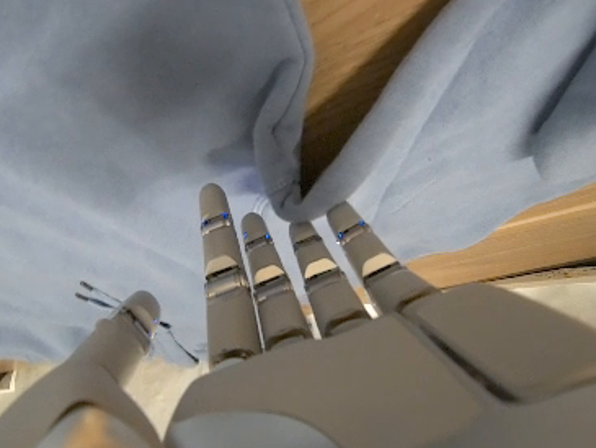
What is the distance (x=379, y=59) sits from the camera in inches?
7.02

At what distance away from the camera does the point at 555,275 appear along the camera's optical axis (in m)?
0.49

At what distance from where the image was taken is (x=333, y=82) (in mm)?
183

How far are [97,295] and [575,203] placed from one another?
43.0cm

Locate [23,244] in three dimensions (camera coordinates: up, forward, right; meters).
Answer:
(-0.014, 0.242, -0.209)

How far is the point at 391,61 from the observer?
18.0 centimetres

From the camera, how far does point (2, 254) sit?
0.25 meters

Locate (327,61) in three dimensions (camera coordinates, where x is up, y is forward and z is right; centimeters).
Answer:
(6.6, 17.2, 1.1)

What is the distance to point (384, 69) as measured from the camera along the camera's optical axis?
0.600 ft

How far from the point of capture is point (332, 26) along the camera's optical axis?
0.520 ft

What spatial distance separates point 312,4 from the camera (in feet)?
0.49

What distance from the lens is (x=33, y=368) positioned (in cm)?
69.0

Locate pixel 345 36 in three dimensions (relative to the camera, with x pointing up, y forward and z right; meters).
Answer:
(0.071, 0.164, 0.018)
